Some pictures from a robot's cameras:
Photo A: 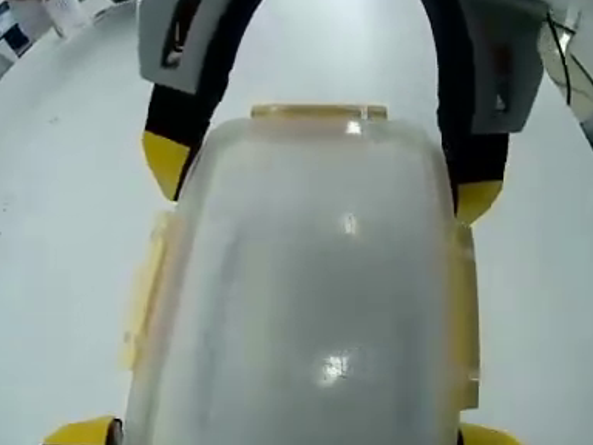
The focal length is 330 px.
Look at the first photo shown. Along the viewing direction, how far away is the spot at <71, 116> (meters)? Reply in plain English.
About 0.319 m from the camera.

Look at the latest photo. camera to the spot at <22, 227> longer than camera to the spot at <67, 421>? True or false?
True.

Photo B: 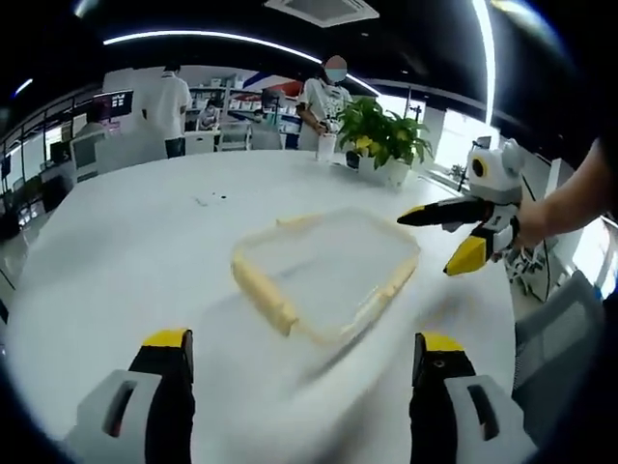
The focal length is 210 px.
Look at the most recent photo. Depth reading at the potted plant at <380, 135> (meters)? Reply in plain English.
About 0.614 m.

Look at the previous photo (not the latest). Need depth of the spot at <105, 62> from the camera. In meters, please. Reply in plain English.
0.381 m.

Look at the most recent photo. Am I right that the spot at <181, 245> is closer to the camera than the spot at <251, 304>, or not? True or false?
False.

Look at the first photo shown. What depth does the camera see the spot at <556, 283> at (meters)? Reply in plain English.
Close to 0.160 m.

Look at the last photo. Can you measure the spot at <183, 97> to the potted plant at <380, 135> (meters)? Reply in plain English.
Straight line: 2.316 m.

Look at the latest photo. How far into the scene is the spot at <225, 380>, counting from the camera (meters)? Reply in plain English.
0.120 m from the camera.

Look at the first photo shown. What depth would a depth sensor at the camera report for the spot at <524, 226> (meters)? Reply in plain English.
0.183 m or so.

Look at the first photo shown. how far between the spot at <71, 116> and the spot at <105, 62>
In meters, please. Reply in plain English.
That's roughly 0.123 m.

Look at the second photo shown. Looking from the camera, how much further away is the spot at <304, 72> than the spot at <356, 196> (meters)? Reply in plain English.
Around 3.855 m, I think.

